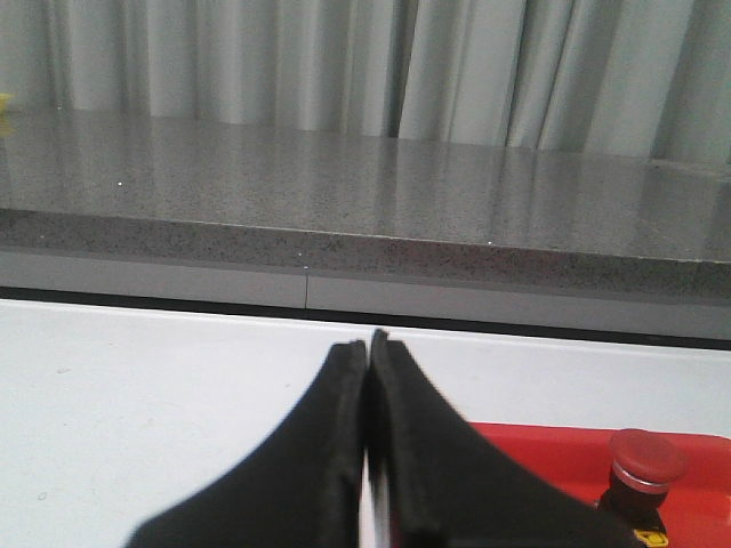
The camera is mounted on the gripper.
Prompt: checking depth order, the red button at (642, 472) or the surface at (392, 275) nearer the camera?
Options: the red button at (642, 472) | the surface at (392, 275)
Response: the red button at (642, 472)

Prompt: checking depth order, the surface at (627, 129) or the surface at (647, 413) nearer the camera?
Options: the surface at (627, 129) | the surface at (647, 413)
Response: the surface at (647, 413)

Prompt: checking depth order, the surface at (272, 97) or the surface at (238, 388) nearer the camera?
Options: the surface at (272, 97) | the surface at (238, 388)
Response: the surface at (238, 388)

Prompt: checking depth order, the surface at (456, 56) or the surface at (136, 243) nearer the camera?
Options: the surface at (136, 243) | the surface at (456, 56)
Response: the surface at (136, 243)

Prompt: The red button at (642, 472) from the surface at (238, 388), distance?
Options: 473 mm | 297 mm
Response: 297 mm

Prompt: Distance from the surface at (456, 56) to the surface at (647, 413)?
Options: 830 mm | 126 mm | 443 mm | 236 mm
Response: 830 mm

